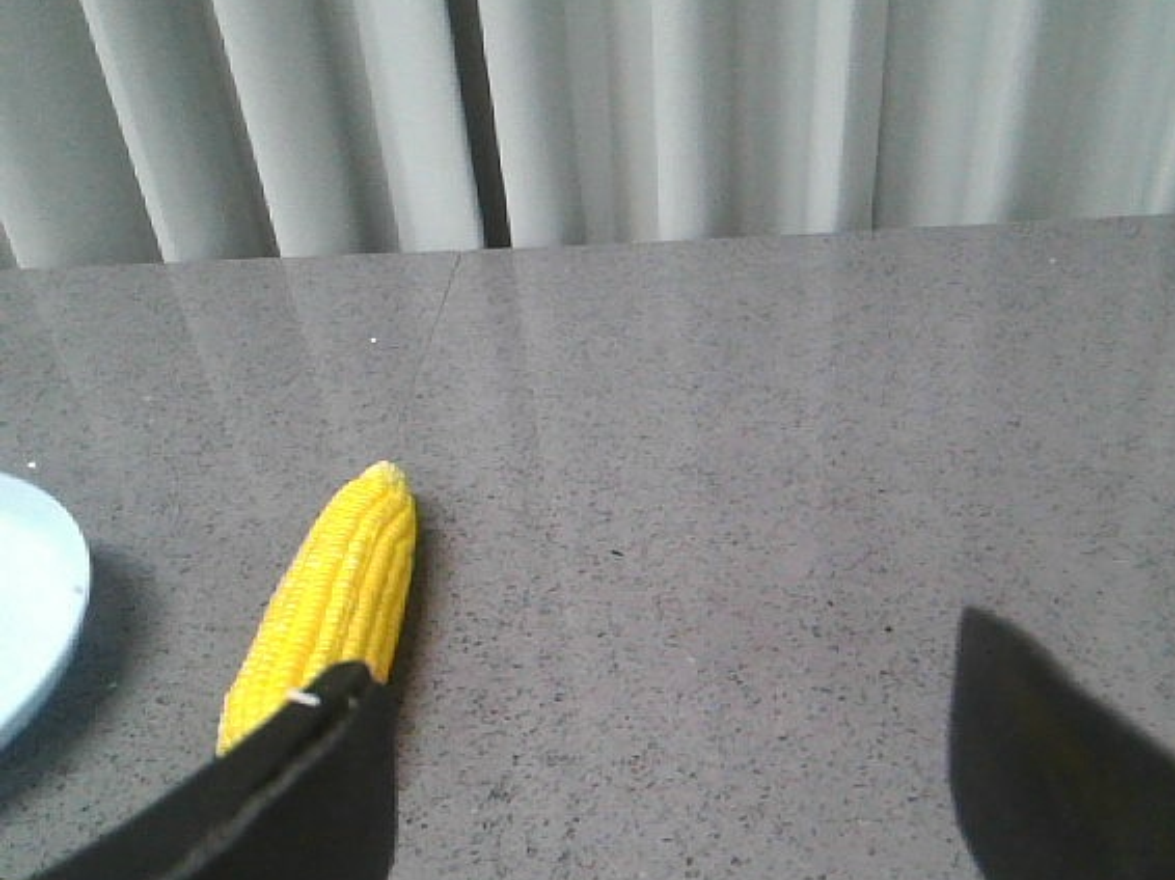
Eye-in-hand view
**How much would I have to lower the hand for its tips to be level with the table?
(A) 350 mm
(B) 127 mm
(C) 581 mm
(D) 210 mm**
D

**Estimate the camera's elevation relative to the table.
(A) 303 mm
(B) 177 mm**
A

